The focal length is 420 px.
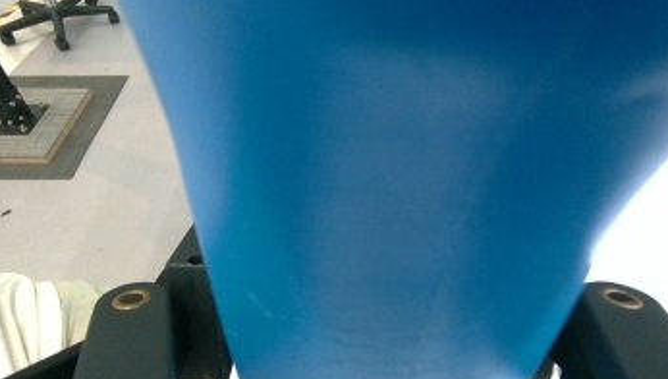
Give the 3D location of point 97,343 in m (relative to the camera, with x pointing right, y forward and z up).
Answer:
(-0.035, 0.060, -0.023)

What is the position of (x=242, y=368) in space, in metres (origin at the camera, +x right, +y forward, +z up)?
(-0.017, 0.077, -0.033)

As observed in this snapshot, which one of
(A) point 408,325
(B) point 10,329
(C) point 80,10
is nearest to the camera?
(A) point 408,325

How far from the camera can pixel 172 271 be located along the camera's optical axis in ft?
0.260

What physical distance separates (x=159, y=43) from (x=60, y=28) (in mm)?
2588

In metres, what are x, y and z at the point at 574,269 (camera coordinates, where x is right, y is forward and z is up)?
(0.032, 0.058, -0.011)

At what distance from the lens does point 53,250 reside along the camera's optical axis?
3.805ft

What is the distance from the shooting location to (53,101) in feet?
5.504

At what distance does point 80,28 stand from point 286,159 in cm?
268.2

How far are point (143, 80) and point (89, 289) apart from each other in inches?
64.08

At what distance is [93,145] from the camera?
4.893 ft

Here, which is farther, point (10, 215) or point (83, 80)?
point (83, 80)

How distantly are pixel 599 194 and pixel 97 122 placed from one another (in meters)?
1.832

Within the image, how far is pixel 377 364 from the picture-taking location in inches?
2.56

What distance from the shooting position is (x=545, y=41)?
37mm

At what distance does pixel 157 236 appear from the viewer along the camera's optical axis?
1206 mm

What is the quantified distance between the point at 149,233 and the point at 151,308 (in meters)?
1.263

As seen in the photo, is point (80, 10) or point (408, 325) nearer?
point (408, 325)

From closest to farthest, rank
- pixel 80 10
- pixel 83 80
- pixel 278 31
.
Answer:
pixel 278 31 → pixel 83 80 → pixel 80 10

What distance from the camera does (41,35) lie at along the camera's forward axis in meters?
2.119

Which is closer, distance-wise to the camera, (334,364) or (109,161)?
(334,364)

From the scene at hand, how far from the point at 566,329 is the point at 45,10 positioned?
107.93 inches

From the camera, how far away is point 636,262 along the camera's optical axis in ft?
1.056
